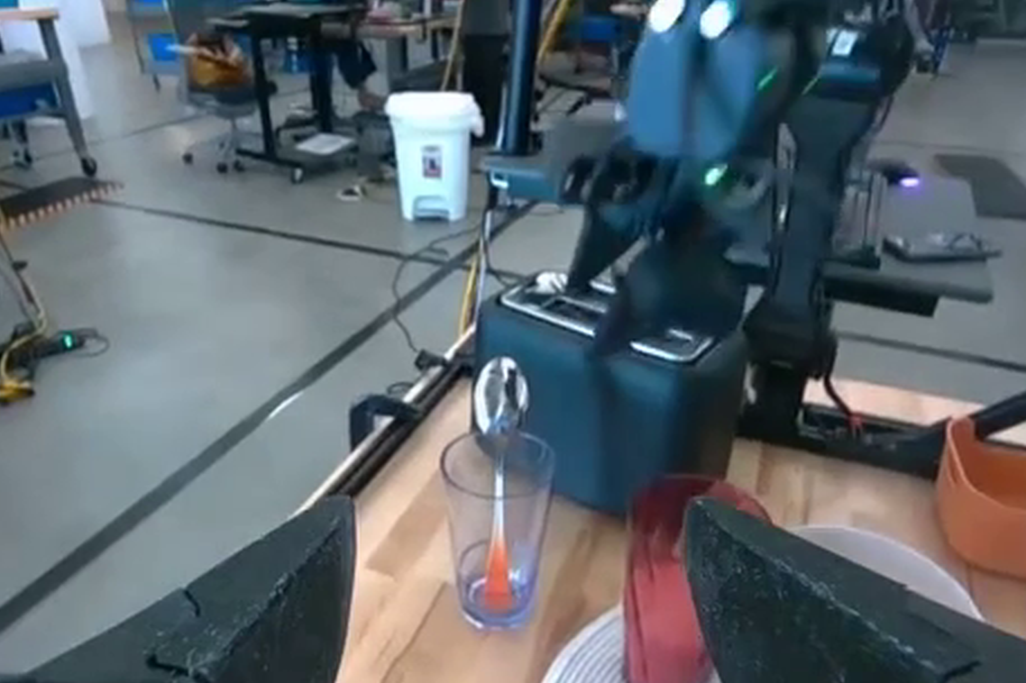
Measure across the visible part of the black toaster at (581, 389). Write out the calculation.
Physical size: about 25.3 cm
Endpoints: (474, 352), (732, 443)
Size in the image = sqrt((732 - 474)^2 + (443 - 352)^2) = 274 px
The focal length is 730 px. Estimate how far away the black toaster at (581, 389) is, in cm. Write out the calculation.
Distance from the camera = focal length * physical size / size in the image = 730 * 25.3 / 274 = 67.4 cm
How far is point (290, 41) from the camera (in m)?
4.313
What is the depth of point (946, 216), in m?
1.191
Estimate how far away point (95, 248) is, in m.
3.539
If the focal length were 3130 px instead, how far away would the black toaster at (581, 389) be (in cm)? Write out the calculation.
Distance from the camera = focal length * physical size / size in the image = 3130 * 25.3 / 274 = 289.0 cm
